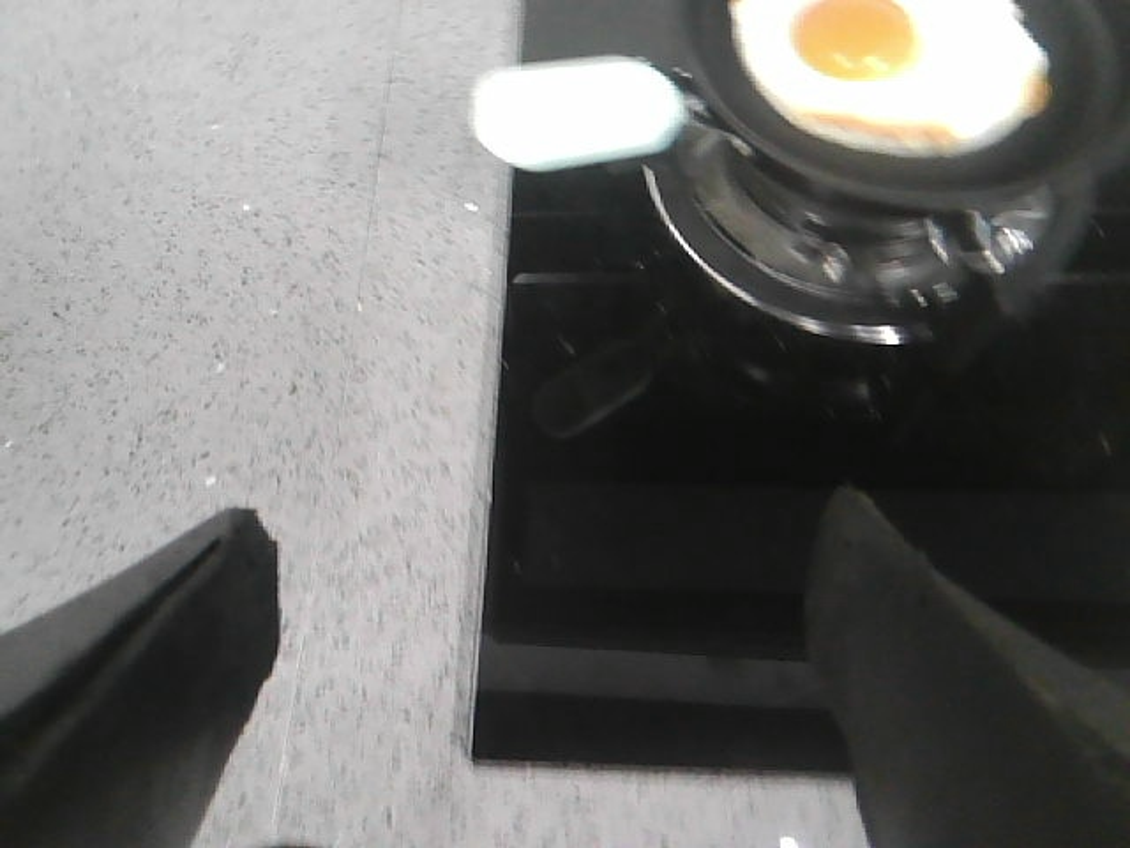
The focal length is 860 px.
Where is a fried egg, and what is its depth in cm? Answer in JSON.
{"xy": [881, 62], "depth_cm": 29.6}
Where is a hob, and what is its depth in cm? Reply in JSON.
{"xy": [662, 566], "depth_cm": 30.3}
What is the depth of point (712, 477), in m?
0.316
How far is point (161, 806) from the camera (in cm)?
7.9
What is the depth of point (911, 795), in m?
0.084
